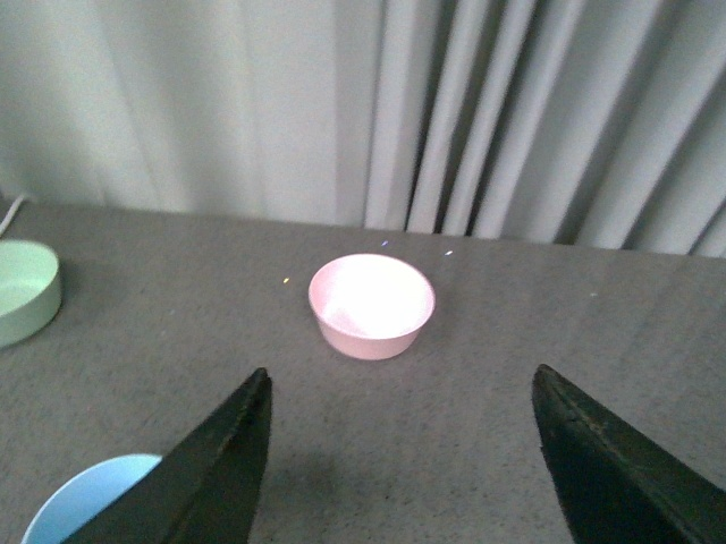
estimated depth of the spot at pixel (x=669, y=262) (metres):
0.594
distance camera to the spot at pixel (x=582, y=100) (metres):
0.496
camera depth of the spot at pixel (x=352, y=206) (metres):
0.586
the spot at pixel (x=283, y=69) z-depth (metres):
0.472
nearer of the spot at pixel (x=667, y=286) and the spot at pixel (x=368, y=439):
spot at pixel (x=368, y=439)
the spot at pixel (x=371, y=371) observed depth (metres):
0.415
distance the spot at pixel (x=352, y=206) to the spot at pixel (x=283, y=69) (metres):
0.184
